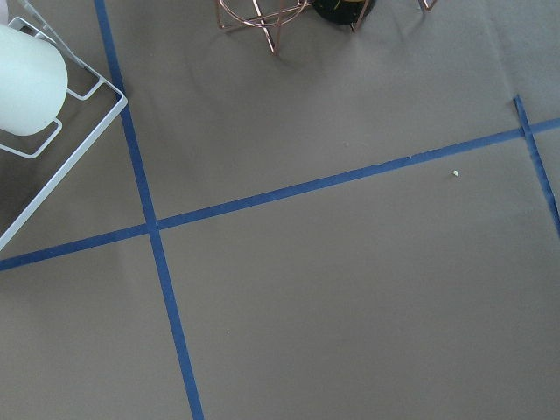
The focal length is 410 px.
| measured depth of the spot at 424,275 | 40.7 cm |
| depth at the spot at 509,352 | 40.5 cm |
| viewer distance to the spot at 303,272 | 39.8 cm |
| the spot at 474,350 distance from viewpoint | 40.2 cm |
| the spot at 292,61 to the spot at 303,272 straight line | 21.7 cm |
